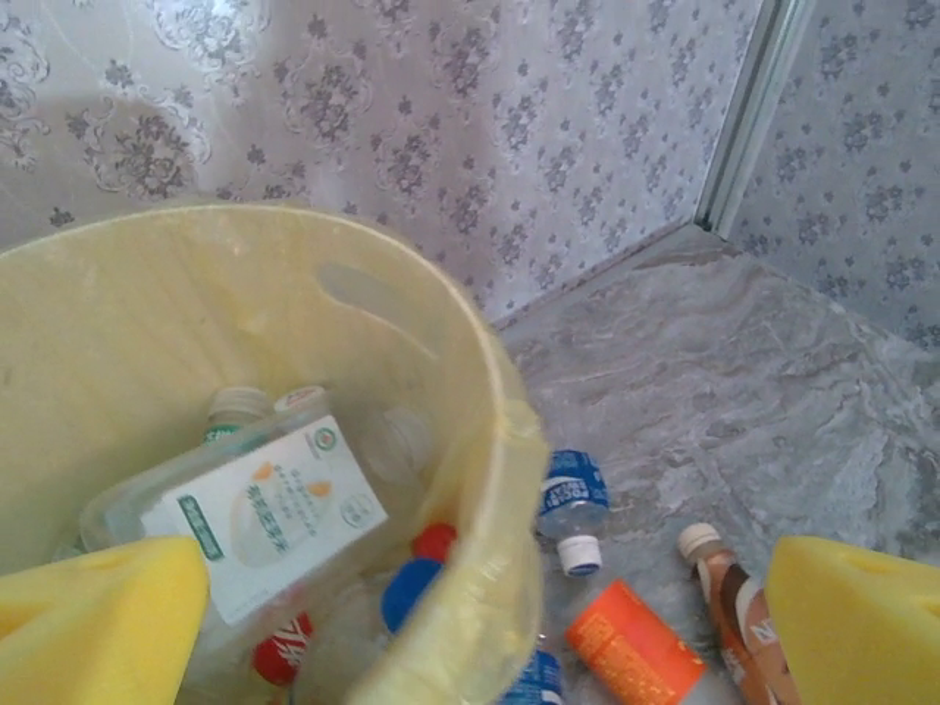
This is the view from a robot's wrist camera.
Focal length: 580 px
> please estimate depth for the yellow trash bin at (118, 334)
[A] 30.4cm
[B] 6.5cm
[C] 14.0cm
A
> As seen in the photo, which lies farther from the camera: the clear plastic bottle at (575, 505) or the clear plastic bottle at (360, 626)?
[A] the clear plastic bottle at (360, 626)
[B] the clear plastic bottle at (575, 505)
B
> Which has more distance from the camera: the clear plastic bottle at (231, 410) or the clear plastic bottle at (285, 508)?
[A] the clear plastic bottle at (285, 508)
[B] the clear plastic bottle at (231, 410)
B
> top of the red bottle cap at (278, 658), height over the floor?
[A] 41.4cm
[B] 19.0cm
B
